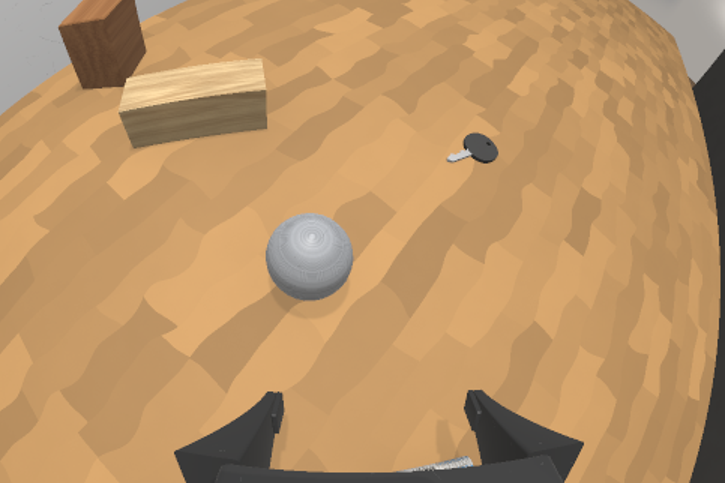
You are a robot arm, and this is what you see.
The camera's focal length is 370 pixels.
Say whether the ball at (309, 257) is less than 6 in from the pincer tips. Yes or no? Yes
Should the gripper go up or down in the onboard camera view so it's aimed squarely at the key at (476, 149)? up
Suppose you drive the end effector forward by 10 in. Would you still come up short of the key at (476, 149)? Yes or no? No
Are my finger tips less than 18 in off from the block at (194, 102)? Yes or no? Yes
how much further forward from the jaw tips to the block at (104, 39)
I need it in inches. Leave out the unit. 4.8
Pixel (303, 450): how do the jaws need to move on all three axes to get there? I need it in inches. left by 1.2, then down by 1.6, then forward by 0.4
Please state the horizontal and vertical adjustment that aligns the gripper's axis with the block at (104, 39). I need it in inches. left by 7.6, then up by 7.3
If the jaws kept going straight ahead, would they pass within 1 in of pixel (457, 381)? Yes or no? No
